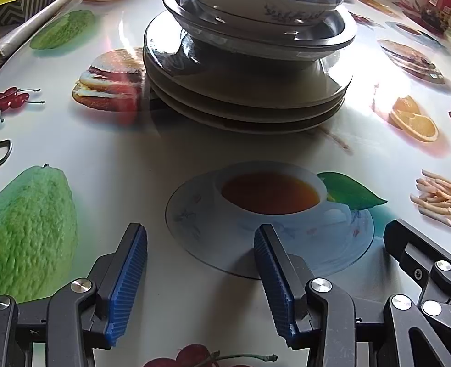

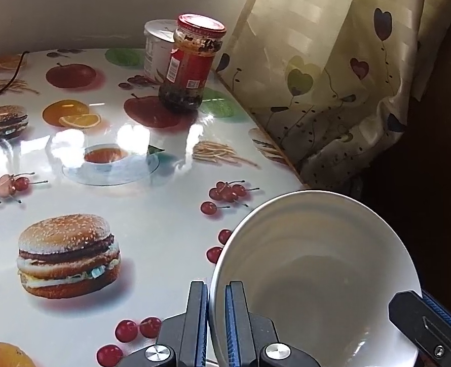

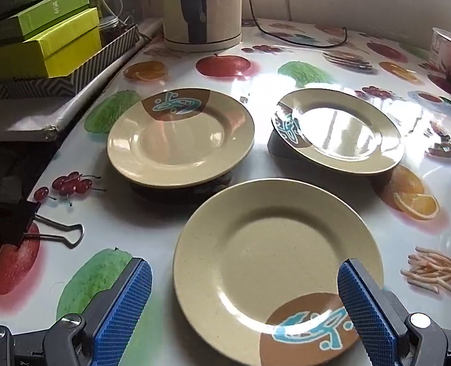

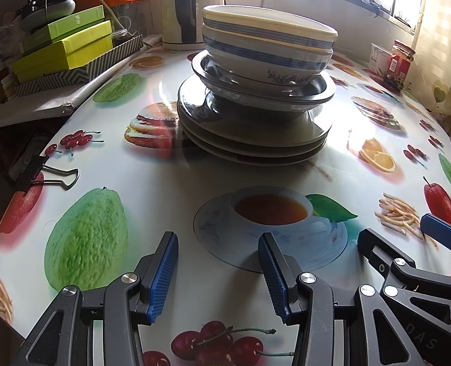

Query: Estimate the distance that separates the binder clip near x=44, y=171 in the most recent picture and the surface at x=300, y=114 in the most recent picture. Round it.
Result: Around 26 cm, point to point.
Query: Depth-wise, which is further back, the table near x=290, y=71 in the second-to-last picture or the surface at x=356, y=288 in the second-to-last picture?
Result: the table near x=290, y=71 in the second-to-last picture
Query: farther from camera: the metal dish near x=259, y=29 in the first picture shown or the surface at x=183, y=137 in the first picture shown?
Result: I think the surface at x=183, y=137 in the first picture shown.
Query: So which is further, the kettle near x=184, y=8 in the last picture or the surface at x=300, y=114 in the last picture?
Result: Probably the kettle near x=184, y=8 in the last picture.
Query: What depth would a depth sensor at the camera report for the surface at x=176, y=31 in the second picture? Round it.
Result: Around 37 cm.
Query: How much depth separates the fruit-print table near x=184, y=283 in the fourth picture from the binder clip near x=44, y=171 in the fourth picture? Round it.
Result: Something like 5 cm.
